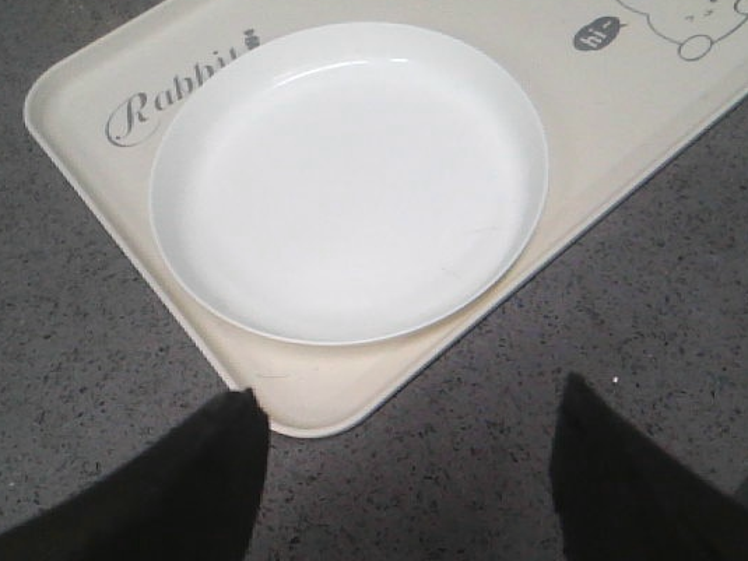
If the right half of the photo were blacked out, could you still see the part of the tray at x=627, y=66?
no
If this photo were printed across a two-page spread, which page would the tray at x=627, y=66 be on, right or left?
right
